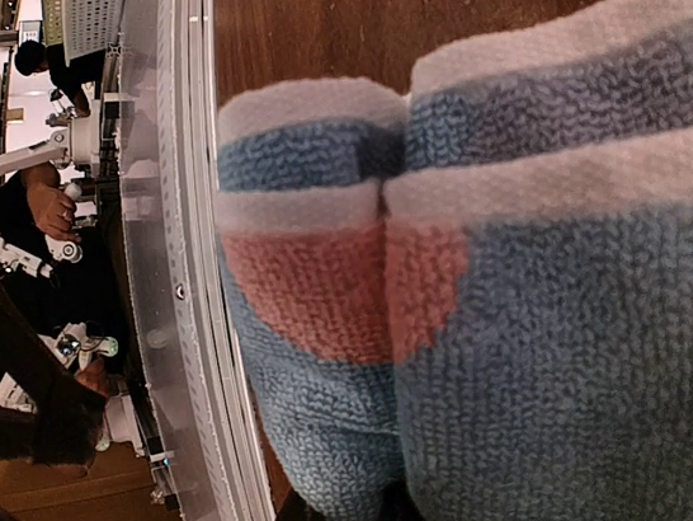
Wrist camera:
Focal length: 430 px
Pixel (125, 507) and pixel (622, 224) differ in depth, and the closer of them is pixel (622, 224).
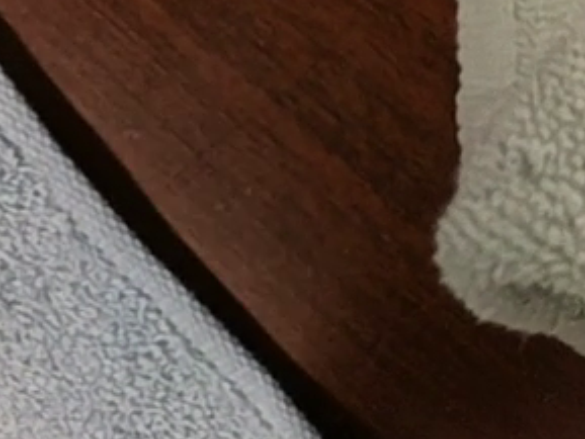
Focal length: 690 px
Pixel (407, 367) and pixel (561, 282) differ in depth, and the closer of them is pixel (561, 282).
